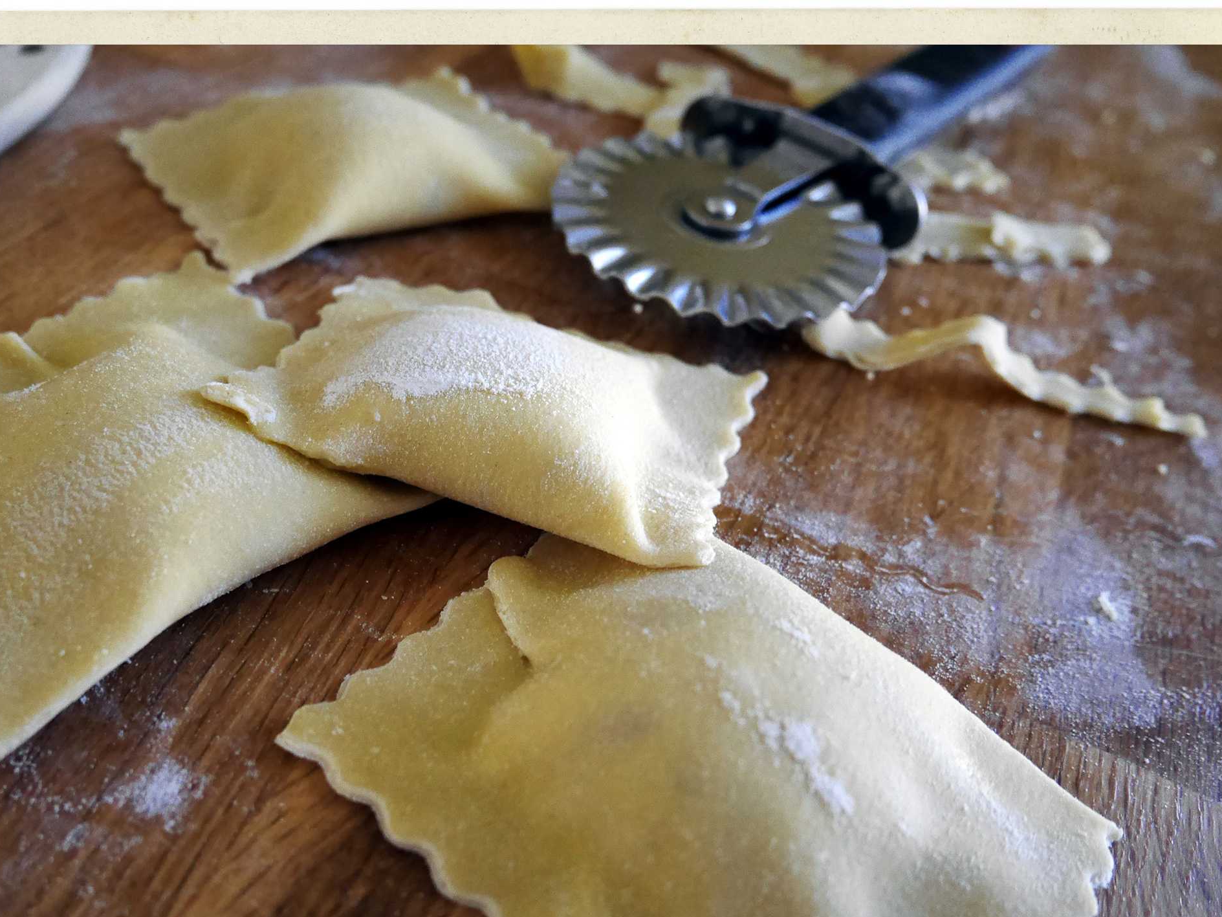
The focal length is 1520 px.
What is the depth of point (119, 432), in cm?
15.4
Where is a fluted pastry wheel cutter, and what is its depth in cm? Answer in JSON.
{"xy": [772, 190], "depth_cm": 20.0}
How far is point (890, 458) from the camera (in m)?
0.18
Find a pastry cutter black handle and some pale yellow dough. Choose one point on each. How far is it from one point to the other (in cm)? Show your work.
Pastry cutter black handle: at (868, 128), depth ~ 21.3 cm
Pale yellow dough: at (707, 791), depth ~ 13.7 cm
Gap in the image plane ~ 8.6 cm
Depth gap = 21.3 - 13.7 = 7.6 cm
Total distance = sqrt(gap in the image plane**2 + depth gap**2) = sqrt(8.6**2 + 7.6**2) = 11.5 cm
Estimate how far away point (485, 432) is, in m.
0.16
